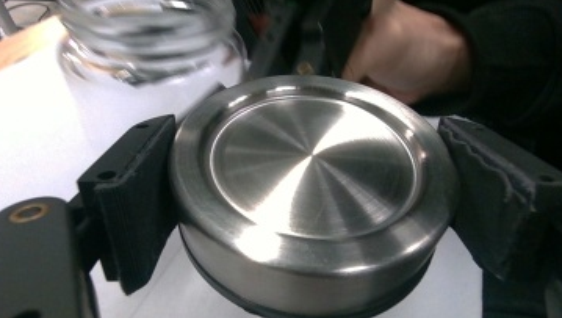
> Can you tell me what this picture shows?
A gripper with black jaws holds a round, shiny steel lid above a white surface, with a clear glass jar and a person's hand behind it.
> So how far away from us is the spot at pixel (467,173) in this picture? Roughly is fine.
approximately 0.09 meters
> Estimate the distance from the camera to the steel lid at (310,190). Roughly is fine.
approximately 0.09 meters
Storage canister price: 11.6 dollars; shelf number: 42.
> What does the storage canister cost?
The storage canister costs 11.6 dollars.
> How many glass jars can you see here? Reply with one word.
One
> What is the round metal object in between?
It is between the two black jaws of the gripper.
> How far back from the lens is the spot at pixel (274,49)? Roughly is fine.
approximately 0.15 meters
